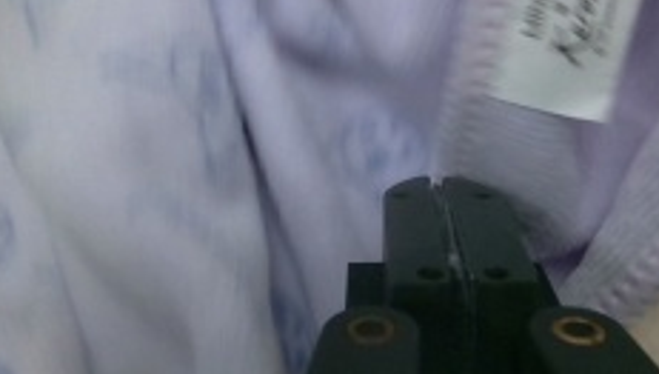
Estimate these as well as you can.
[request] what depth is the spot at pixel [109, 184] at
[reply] Around 13.6cm.
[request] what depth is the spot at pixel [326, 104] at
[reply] Around 14.5cm.
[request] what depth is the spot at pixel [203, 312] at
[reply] Around 12.1cm.
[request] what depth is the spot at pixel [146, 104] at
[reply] Around 14.4cm.
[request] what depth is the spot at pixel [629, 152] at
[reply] Around 11.2cm.
